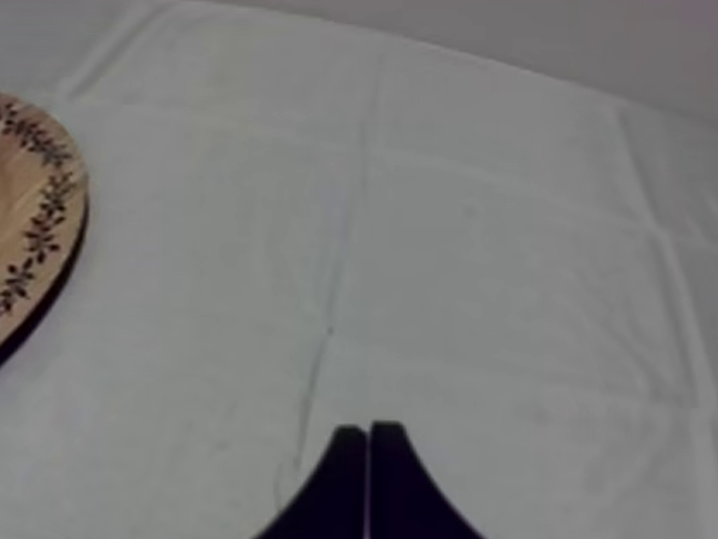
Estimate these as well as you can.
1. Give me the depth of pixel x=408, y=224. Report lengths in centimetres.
41.7
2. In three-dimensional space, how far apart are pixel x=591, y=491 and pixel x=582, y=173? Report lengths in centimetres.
27.9
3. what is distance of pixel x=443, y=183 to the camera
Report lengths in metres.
0.457
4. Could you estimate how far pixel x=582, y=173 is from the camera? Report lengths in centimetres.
50.2
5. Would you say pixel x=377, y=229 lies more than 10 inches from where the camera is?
yes
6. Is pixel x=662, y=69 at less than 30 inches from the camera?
yes
